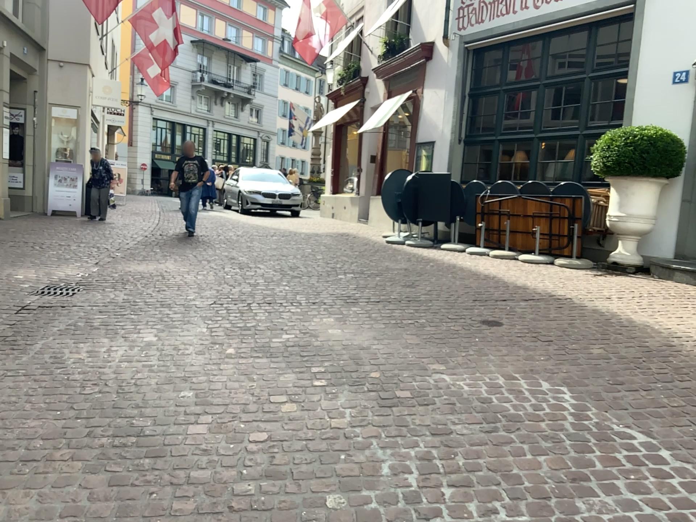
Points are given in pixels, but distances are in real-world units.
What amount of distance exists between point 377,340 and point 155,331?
162 centimetres

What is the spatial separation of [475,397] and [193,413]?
4.89 ft

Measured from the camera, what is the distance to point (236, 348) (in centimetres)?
390

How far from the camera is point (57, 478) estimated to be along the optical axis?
2338mm

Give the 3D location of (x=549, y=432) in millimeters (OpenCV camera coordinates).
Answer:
(980, 810, 2760)

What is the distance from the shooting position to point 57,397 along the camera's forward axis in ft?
10.1

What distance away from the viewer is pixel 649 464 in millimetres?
2484

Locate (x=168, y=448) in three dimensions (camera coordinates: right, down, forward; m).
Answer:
(-0.77, 0.83, 2.58)

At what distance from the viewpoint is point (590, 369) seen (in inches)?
141

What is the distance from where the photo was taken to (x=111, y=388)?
320 cm

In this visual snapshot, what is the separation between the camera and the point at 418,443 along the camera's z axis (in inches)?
104

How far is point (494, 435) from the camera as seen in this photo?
2.73 meters

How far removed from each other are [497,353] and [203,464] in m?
2.17

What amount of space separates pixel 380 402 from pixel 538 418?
79 centimetres

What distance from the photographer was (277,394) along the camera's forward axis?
10.4 feet

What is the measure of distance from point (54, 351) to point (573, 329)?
12.2 ft

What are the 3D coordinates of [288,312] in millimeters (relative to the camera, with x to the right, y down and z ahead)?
(-447, 423, 4801)
